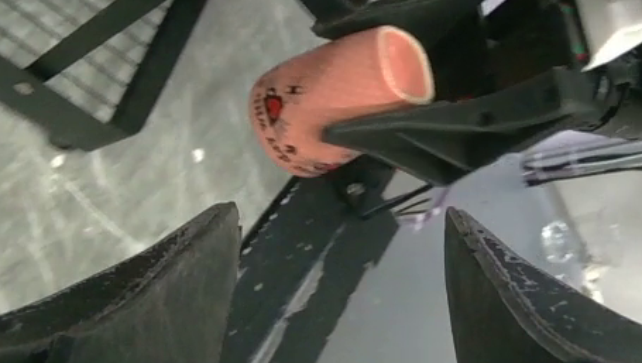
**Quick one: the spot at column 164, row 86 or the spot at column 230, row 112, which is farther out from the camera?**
the spot at column 230, row 112

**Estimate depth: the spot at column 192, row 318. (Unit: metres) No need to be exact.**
about 0.11 m

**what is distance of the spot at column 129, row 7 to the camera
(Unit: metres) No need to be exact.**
about 0.26 m

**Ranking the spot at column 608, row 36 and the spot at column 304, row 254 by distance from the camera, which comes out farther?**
the spot at column 304, row 254

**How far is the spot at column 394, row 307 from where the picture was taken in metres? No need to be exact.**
about 0.61 m

